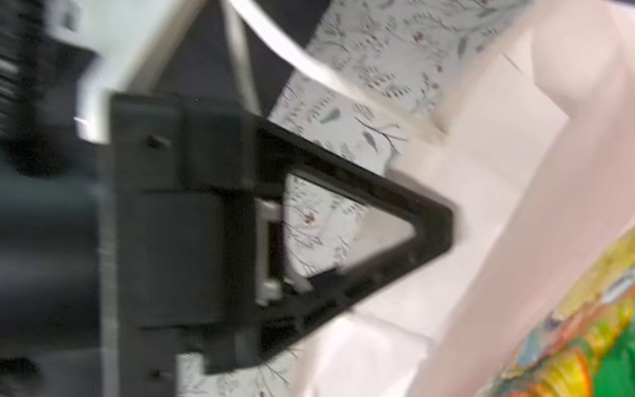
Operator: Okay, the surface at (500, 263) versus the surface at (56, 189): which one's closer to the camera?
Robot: The surface at (56, 189).
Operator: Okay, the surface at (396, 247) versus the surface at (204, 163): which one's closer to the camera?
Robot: The surface at (204, 163).
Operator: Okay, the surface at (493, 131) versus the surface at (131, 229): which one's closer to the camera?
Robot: The surface at (131, 229).
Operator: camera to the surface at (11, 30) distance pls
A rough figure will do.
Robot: 142 millimeters.
